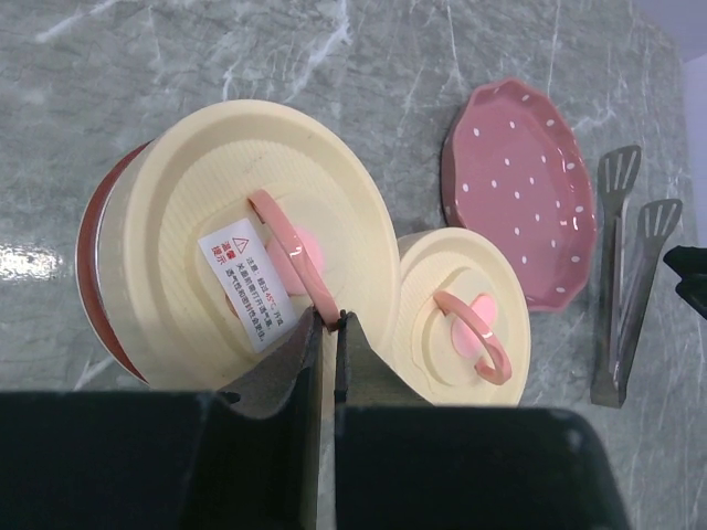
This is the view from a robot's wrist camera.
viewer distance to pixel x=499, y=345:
20.8 cm
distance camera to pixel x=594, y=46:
50.7 cm
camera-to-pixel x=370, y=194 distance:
18.0 cm
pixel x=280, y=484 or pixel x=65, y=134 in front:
Pixel x=280, y=484
